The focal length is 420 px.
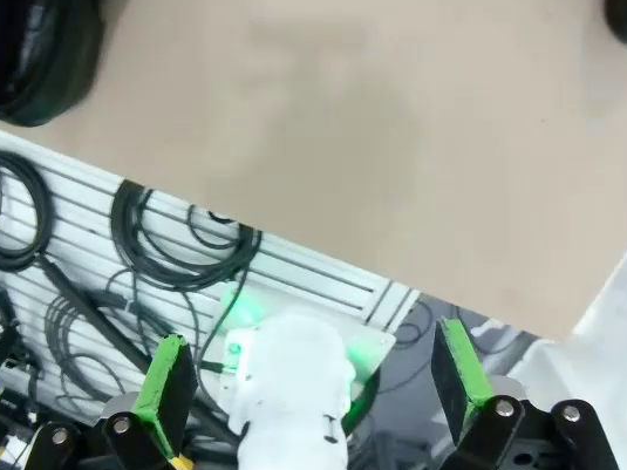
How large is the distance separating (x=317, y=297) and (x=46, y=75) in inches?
16.18

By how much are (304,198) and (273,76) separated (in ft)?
0.32

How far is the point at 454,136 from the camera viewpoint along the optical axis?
0.31 m

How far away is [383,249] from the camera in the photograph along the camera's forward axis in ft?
1.16

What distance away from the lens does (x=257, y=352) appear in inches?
19.71

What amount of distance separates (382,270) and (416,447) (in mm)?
1813

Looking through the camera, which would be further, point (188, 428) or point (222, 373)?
point (188, 428)

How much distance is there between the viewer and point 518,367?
1.50m

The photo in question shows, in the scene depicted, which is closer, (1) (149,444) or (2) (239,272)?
(1) (149,444)

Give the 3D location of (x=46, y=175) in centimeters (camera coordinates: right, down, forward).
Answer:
(-33.6, -7.7, 45.8)

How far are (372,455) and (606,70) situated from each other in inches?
72.60

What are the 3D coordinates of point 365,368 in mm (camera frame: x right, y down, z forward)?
(73, 188, 575)

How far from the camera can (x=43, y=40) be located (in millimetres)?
199

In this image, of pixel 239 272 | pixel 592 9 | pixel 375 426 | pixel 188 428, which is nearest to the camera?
pixel 592 9

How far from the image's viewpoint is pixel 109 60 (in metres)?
0.28

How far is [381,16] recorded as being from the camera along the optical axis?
0.28 metres

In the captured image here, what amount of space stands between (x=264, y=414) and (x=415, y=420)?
1.55 metres

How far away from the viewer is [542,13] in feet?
0.88

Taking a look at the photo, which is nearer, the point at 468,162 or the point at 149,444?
the point at 149,444

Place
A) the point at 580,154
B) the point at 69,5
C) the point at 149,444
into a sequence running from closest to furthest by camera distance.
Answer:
the point at 149,444, the point at 69,5, the point at 580,154

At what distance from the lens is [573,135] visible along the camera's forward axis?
0.31m

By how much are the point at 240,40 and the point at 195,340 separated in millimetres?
422

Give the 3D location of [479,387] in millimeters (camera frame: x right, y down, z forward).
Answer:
(42, 38, 97)
